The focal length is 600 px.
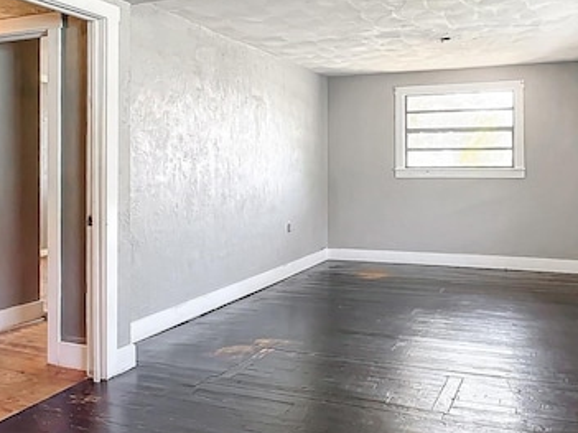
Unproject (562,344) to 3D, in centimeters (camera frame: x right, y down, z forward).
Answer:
(180, 83, 394)

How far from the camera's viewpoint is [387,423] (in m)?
2.86

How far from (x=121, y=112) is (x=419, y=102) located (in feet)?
14.2

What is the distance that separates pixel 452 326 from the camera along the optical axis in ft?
14.5

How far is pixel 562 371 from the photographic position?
3466mm

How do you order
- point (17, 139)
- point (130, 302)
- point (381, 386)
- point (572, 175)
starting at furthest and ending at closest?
point (572, 175), point (17, 139), point (130, 302), point (381, 386)

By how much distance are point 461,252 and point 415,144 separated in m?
1.37

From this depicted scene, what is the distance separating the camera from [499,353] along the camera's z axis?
3.80 m

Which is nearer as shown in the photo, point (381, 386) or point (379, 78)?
point (381, 386)

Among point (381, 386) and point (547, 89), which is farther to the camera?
point (547, 89)

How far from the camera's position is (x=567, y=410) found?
294cm

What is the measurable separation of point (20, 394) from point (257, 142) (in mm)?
3083

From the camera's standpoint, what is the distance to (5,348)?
4.27 m

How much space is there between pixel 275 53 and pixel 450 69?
218 cm

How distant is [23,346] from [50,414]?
4.45 feet

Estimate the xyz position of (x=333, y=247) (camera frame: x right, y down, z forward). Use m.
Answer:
(0.57, 0.37, 7.51)

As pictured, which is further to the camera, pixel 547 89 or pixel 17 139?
pixel 547 89

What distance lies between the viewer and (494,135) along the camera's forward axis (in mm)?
6671

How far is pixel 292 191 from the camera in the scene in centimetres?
653

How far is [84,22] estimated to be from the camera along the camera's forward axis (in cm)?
364

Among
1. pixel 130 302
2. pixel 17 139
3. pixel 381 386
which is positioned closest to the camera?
pixel 381 386

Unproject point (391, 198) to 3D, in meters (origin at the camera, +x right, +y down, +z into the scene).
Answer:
(1.23, -0.23, 7.16)

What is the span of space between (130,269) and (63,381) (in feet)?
2.34
